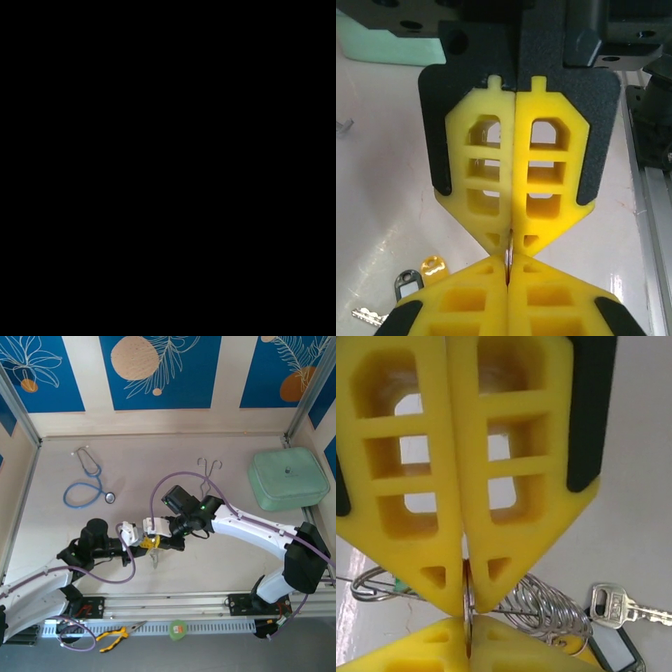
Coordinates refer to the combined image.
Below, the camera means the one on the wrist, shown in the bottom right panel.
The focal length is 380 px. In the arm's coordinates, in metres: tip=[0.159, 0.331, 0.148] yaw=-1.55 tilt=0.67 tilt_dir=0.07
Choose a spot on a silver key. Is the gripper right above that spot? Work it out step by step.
Silver key: at (631, 609)
Going straight down, the gripper lands at: (477, 604)
Gap right in the picture ≈ 0.090 m
Gap up in the picture ≈ -0.003 m
Picture right, in the arm's axes = (cos(yaw), sin(yaw)) = (cos(-1.55), sin(-1.55)) = (0.021, -1.000)
Picture up, in the arm's axes = (-sin(yaw), cos(yaw)) = (1.000, 0.021)
Move = gap right · picture right + gap up · picture up = 0.090 · (0.021, -1.000) + (-0.003) · (1.000, 0.021) = (-0.001, -0.090) m
Target = tip + move = (0.159, 0.331) + (-0.001, -0.090) = (0.158, 0.241) m
Length of the move = √((-0.001)² + (-0.090)²) = 0.090 m
Lined up (within 0.02 m)? 0.090 ≥ 0.02, so no
